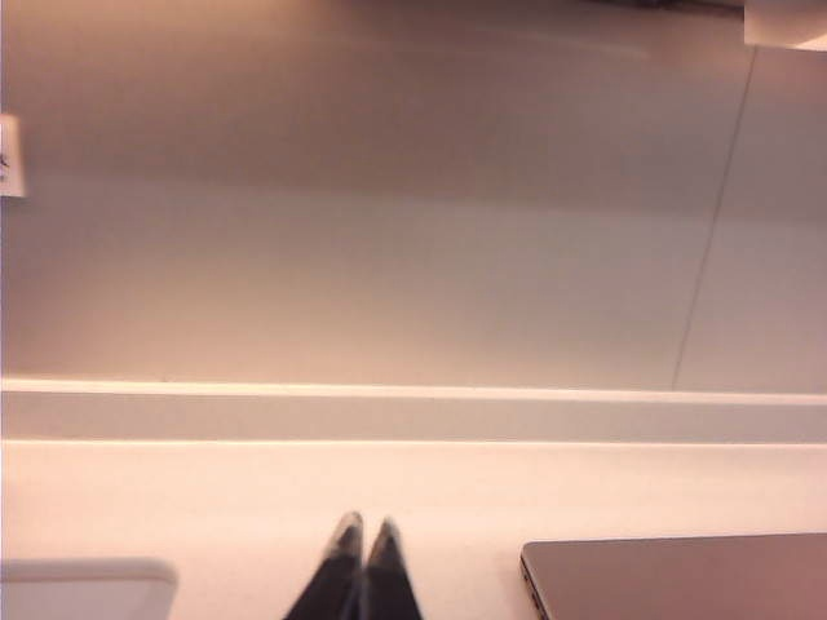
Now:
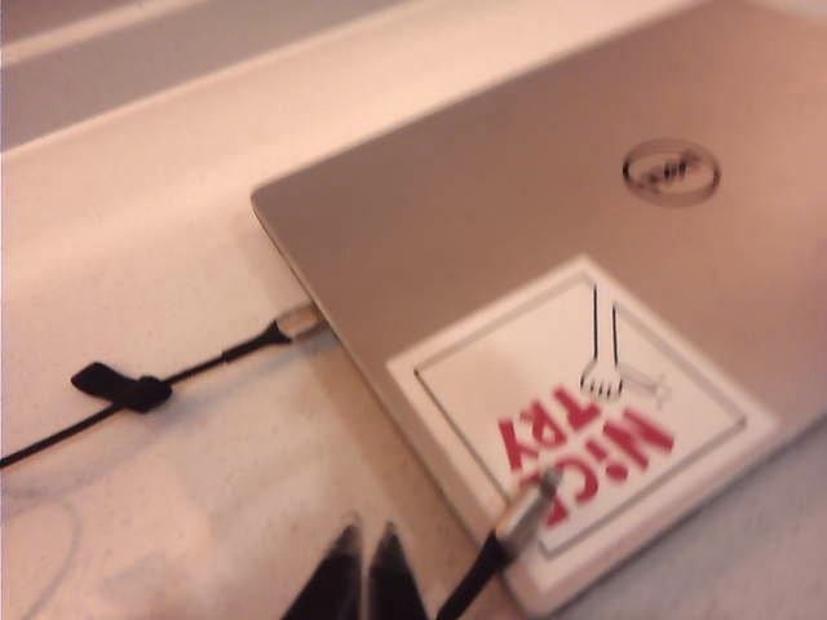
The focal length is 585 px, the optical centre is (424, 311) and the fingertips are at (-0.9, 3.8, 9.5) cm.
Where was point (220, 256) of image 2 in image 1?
[485, 579]
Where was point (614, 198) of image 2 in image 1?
out of view
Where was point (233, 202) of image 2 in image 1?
[498, 541]
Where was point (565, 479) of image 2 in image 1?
out of view
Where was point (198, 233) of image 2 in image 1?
[471, 555]
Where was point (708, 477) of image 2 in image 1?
out of view
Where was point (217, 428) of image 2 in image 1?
out of view
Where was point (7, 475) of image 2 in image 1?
out of view
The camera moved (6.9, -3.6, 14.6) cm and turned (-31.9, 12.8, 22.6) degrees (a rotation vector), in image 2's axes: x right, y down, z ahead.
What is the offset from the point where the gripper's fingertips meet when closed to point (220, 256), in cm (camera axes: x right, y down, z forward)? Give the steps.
Same point in image 1: (485, 579)
Lens distortion: small
With the camera's turn undone = (485, 579) rotated by (31.9, -12.8, -22.6) degrees = (382, 227)
Parallax in x = 382 - 220 = 162 px
Pixels from centre = 382 - 424 = -42 px
Depth = (focal length * move right - pixels from centre * move ahead) / parallax = (585 * 6.9 - (-42) * 14.6) / 162 = (4036.5 - (-613.2)) / 162 = 4649.7 / 162 = 28.7 cm
Right of the camera = (x - centre x) * depth / focal length = (220 - 424) * 28.7 / 585 = -10.0 cm
Down from the camera = (y - centre y) * depth / focal length = (256 - 311) * 28.7 / 585 = -2.7 cm
From the fingertips = (right, down, depth) - fingertips = (-10.0, -2.7, 28.7) - (-0.9, 3.8, 9.5) = (-9.1, -6.5, 19.2) cm
Is that point where the fingertips would close? no
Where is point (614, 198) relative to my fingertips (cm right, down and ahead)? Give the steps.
Same point in image 1: out of view, so can't triangulate
Estimated depth: about 25.3 cm
Right of the camera = (x - centre x) * depth / focal length = (614 - 424) * 25.3 / 585 = 8.2 cm
Down from the camera = (y - centre y) * depth / focal length = (198 - 311) * 25.3 / 585 = -4.9 cm
From the fingertips = (right, down, depth) - fingertips = (8.2, -4.9, 25.3) - (-0.9, 3.8, 9.5) = (9.1, -8.7, 15.8) cm
Is that point where the fingertips would close? no
